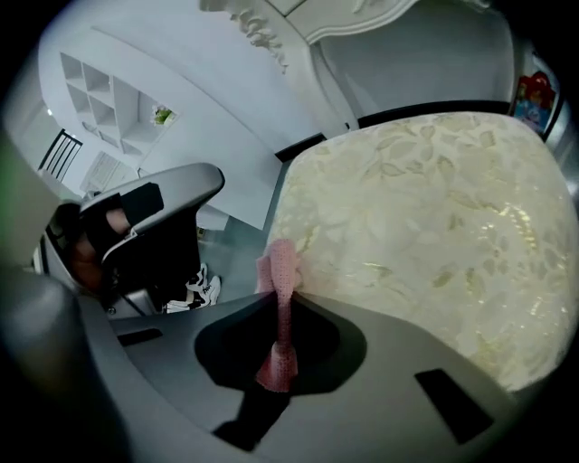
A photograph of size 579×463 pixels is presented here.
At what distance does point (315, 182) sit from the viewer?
0.440ft

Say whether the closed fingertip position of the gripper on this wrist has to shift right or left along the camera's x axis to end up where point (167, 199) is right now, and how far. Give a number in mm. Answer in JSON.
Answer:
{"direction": "left", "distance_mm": 66}

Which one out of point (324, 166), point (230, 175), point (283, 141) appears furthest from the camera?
point (283, 141)

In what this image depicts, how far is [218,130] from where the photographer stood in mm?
636

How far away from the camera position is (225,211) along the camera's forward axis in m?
0.706

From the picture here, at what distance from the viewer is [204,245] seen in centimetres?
150.9

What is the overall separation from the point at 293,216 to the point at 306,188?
0.107 ft

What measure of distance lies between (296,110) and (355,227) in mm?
825

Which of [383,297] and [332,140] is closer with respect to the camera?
[383,297]

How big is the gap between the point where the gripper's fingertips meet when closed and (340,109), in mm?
730

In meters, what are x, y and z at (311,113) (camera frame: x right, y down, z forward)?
(0.054, -0.273, 0.271)

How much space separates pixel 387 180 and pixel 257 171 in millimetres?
877

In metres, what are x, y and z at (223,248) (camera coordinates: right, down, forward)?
(-0.607, 0.195, 1.178)

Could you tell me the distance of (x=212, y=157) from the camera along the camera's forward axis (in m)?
0.630

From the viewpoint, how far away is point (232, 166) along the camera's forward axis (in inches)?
28.49

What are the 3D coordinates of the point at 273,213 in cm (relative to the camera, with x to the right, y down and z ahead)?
(-9.9, -8.6, 87.3)

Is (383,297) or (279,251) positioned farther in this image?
(279,251)

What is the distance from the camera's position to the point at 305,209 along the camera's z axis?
0.425ft

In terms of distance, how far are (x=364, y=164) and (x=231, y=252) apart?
1.126m

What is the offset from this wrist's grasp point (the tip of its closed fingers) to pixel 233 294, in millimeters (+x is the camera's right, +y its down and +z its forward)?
(-378, 418, 755)

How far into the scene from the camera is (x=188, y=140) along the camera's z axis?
20.79 inches

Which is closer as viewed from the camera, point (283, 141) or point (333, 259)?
point (333, 259)

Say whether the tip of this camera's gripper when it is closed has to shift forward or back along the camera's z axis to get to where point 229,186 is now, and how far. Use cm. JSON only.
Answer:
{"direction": "forward", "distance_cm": 61.0}

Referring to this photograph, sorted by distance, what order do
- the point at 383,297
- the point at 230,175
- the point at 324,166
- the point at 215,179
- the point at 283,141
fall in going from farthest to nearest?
1. the point at 283,141
2. the point at 230,175
3. the point at 324,166
4. the point at 215,179
5. the point at 383,297

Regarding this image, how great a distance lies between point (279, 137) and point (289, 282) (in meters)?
0.963

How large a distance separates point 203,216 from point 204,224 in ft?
0.574

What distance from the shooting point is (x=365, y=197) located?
0.094 m
